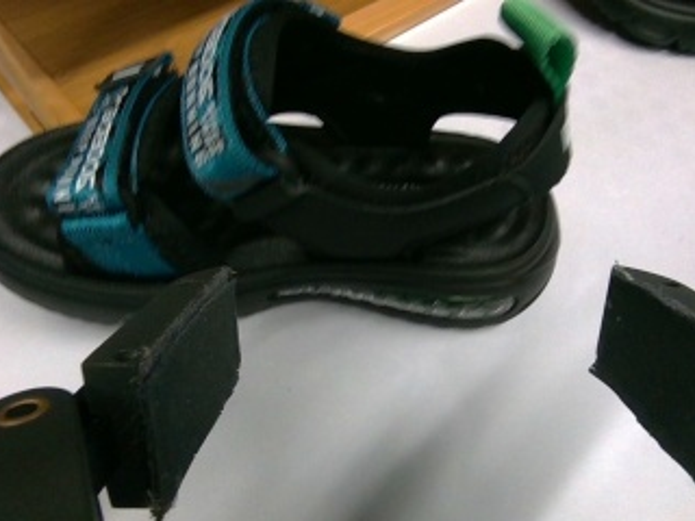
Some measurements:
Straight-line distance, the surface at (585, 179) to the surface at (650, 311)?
146 mm
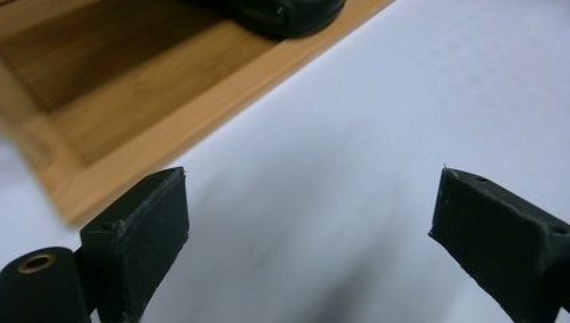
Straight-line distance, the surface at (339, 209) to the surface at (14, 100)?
195 mm
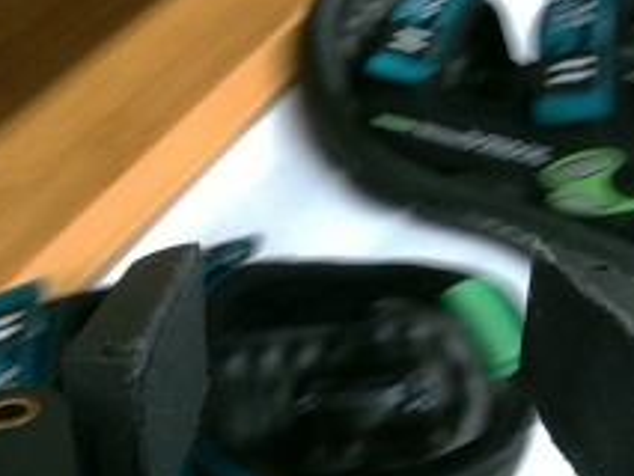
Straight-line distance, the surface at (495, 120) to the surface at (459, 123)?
12 mm
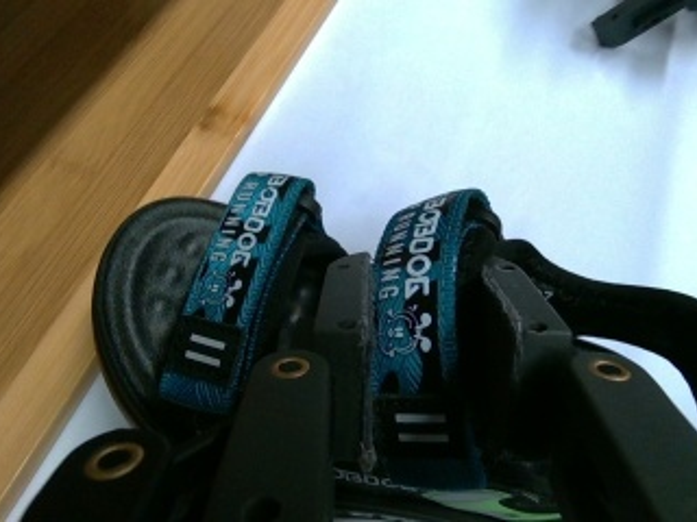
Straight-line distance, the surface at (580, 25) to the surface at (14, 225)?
304 mm
